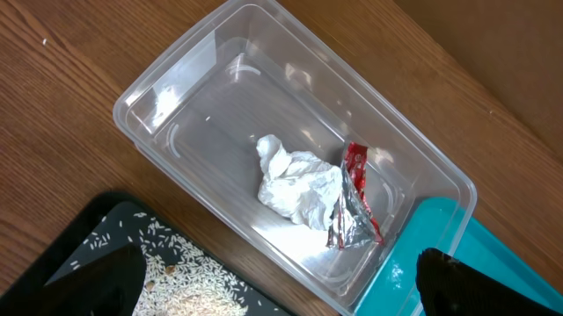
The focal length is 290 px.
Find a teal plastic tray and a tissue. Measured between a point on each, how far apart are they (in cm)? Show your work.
Teal plastic tray: pixel (481, 253), depth ≈ 40.0 cm
Tissue: pixel (302, 181), depth ≈ 31.6 cm
Offset in the image plane ≈ 28.2 cm
Depth offset = 40.0 − 31.6 = 8.4 cm
Distance = √(offset in the image plane² + depth offset²) = √(28.2² + 8.4²) = 29.4 cm
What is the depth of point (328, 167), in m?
0.328
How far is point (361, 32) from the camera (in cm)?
42.2
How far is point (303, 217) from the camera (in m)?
0.313
